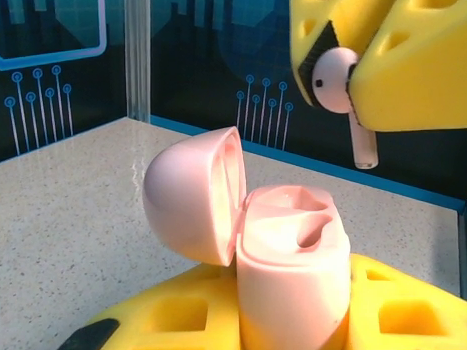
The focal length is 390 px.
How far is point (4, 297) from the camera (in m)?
0.39
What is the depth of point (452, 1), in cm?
8.5
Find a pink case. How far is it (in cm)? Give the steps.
Position in the image: (283, 231)
Endpoints: (187, 140), (342, 345)
Size in pixels = √((342 − 187)² + (345 − 140)²) = 257 px
Physical size ≈ 4.4 cm
Depth = focal length × physical size / size in pixels = 390 × 4.4 / 257 = 6.7 cm
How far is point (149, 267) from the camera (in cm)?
44.7
